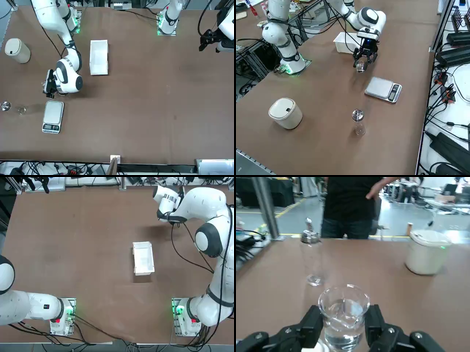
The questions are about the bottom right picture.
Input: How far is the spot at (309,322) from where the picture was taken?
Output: The camera is 11.2 cm from the spot at (309,322).
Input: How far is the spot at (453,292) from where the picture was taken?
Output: The camera is 46.4 cm from the spot at (453,292).
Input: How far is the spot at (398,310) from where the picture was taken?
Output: The camera is 39.3 cm from the spot at (398,310).
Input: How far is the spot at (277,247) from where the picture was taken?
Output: The camera is 66.9 cm from the spot at (277,247).
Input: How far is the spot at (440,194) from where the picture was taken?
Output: The camera is 218.1 cm from the spot at (440,194).
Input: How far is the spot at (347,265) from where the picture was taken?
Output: The camera is 56.7 cm from the spot at (347,265).
